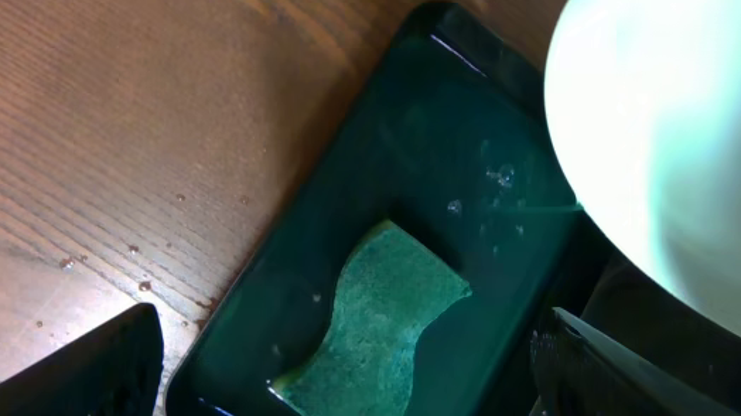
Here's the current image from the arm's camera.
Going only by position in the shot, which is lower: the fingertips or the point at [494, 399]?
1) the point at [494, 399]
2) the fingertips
1

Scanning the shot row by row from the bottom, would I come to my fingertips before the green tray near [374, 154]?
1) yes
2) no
1

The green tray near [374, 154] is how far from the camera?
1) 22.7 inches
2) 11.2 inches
2

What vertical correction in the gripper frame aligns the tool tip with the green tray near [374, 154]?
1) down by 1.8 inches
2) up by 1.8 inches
1

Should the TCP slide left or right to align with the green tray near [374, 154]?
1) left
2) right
2

